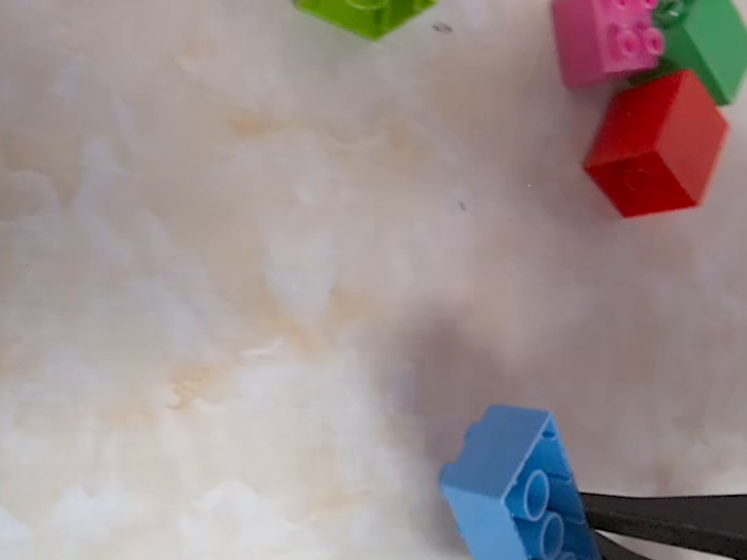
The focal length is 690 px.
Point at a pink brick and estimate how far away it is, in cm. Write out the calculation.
Location: (609, 37)
Edges: (556, 40), (652, 25)
Size in pixels = sqrt((652 - 556)**2 + (40 - 25)**2) = 97 px
Actual size ~ 3.6 cm
Depth = focal length * actual size / size in pixels = 690 * 3.6 / 97 = 25.6 cm
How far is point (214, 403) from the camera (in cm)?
19.6
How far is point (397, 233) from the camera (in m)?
0.229
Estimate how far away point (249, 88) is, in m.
0.204
